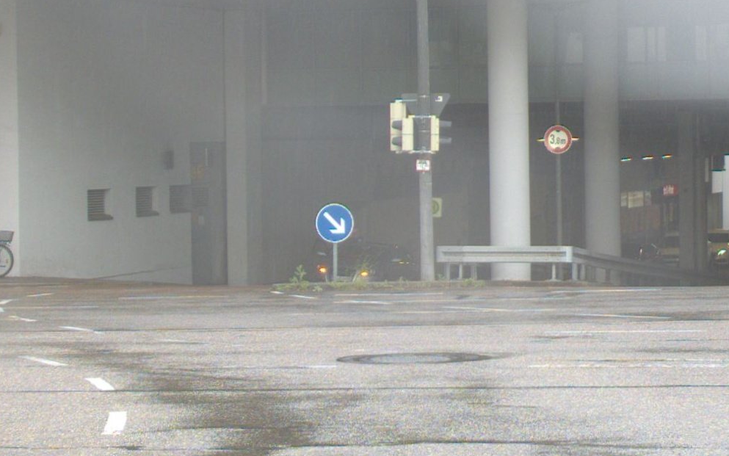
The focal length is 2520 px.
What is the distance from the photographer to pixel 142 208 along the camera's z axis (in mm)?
54805

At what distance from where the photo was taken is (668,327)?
2369 cm

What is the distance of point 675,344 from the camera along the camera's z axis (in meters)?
21.1

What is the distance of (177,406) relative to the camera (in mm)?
15980

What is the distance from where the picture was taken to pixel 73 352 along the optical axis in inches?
847

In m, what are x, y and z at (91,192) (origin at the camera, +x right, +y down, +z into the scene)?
(-5.67, -0.74, 52.45)

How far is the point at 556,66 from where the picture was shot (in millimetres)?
58645

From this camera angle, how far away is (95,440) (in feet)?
45.3

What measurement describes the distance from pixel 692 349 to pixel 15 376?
5361mm

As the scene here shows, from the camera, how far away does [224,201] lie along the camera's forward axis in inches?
2330

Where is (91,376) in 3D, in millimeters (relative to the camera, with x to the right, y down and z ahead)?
(-2030, 1094, 18823)

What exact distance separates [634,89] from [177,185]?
1063 centimetres

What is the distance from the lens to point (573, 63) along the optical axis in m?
58.5

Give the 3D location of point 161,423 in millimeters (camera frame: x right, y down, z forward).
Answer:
(-1186, 1134, 14835)
